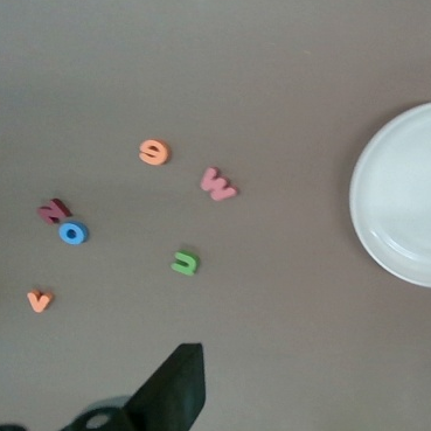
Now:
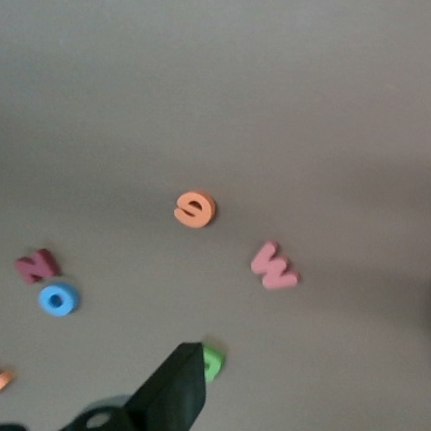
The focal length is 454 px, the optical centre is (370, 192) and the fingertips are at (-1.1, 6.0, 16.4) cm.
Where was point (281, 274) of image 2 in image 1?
[223, 188]
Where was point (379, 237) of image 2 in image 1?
[285, 151]
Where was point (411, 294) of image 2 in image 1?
[315, 190]
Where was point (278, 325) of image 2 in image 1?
[229, 226]
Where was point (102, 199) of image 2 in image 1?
[88, 155]
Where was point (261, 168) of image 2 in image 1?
[193, 115]
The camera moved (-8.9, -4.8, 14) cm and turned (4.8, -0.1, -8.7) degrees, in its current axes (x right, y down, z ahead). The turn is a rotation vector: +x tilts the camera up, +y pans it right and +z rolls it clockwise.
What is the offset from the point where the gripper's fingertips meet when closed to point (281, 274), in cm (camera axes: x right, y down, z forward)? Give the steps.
Match in image 1: (223, 188)
Lens distortion: small
Without the rotation = (223, 188) rotated by (-4.8, 0.1, 8.7) degrees = (223, 204)
Shift in y = 204 − 274 = -70 px
Pixels from centre = 204 − 192 = 12 px
Depth = (focal length × move down − pixels from centre × move ahead) / shift = (454 × (-4.8) − 12 × 14) / (-70) = (-2179.2 − 168) / (-70) = -2347.2 / (-70) = 33.5 cm
Right of the camera = (x − centre x) × depth / focal length = (281 − 370) × 33.5 / 454 = -6.6 cm
Down from the camera = (y − centre y) × depth / focal length = (274 − 192) × 33.5 / 454 = 6.1 cm
Offset = (right, down, depth) − fingertips = (-6.6, 6.1, 33.5) − (-1.1, 6.0, 16.4) = (-5.5, 0.1, 17.1) cm
Between the fingers? no
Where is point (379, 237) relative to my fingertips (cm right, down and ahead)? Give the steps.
Match in image 1: (285, 151)
Lens distortion: small
Without the rotation = (285, 151) rotated by (-4.8, 0.1, 8.7) degrees = (291, 177)
Shift in x = 291 − 379 = -88 px
Pixels from centre = 291 − 370 = -79 px
Depth = (focal length × move right − pixels from centre × move ahead) / shift = (454 × (-8.9) − (-79) × 14) / (-88) = (-4040.6 − (-1106)) / (-88) = -2934.6 / (-88) = 33.3 cm
Right of the camera = (x − centre x) × depth / focal length = (379 − 370) × 33.3 / 454 = 0.7 cm
Down from the camera = (y − centre y) × depth / focal length = (237 − 192) × 33.3 / 454 = 3.3 cm
Offset = (right, down, depth) − fingertips = (0.7, 3.3, 33.3) − (-1.1, 6.0, 16.4) = (1.8, -2.7, 16.9) cm
Between the fingers? no
